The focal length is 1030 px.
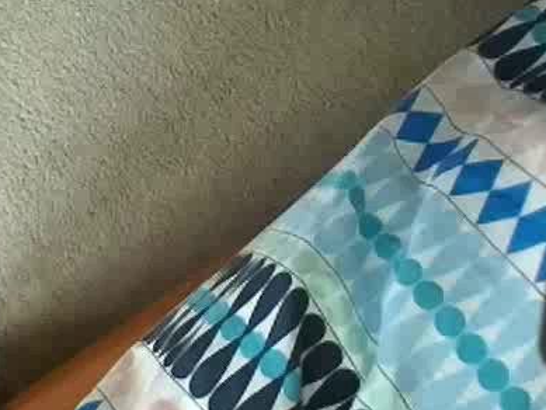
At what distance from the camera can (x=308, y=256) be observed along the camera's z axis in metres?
0.66

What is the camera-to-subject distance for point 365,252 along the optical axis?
0.66 meters

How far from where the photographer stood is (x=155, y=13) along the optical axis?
1.17m

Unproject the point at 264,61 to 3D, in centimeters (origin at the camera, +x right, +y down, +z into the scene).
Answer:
(-1.1, -16.5, 119.2)

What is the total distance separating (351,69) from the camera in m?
1.20

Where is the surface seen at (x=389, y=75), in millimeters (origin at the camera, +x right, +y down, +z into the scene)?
(129, -149, 1209)

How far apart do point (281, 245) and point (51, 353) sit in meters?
0.64

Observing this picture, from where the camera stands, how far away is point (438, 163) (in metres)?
0.69

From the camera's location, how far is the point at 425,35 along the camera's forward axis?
1.20 m

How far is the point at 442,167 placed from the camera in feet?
2.25

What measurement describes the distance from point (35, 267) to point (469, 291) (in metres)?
0.70

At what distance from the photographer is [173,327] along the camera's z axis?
2.252 feet

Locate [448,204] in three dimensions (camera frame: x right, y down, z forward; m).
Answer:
(0.105, -0.001, 0.667)

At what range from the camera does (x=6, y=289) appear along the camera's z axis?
121.6 centimetres
